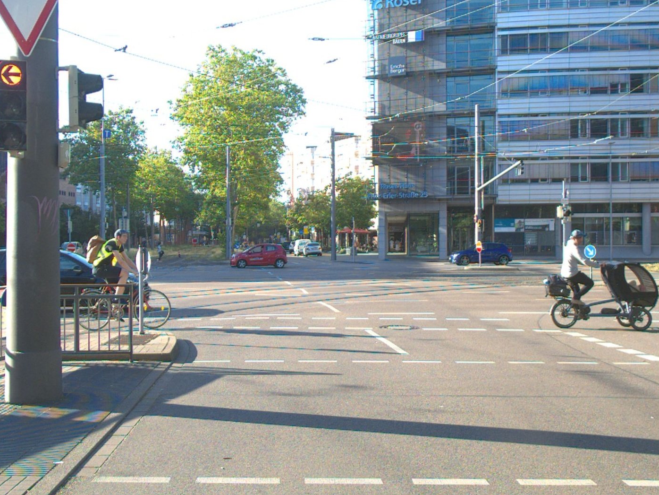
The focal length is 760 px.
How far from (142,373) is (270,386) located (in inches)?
67.3

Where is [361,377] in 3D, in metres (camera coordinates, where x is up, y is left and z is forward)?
(-1.44, -0.37, 8.88)

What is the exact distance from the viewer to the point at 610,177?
59.9 meters

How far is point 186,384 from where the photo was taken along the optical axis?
848cm

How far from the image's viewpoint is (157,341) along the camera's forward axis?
1111 cm

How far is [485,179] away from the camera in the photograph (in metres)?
61.1

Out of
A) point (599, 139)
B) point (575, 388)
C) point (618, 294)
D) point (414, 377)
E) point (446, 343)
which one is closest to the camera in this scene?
point (575, 388)

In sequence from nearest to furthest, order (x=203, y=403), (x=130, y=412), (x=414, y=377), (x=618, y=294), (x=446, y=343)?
(x=130, y=412) < (x=203, y=403) < (x=414, y=377) < (x=446, y=343) < (x=618, y=294)

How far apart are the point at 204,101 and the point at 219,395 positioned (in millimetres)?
59522

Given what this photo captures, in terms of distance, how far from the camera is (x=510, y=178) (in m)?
60.9

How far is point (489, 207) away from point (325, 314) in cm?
5030

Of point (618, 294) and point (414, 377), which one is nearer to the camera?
point (414, 377)

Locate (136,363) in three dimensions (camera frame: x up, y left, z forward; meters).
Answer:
(-1.42, 2.47, 9.70)

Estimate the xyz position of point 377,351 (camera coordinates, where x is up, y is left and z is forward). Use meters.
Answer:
(-1.44, -0.70, 11.09)

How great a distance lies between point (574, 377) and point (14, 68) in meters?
6.89

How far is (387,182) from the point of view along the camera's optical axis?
64810mm

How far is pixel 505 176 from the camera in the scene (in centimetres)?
6092

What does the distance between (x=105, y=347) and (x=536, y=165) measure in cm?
5432

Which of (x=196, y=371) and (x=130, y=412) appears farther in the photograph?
(x=196, y=371)

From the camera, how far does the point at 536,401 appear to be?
768cm

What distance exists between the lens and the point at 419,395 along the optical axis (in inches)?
309

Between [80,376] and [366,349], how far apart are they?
4.27 meters

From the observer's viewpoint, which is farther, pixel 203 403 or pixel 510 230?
pixel 510 230
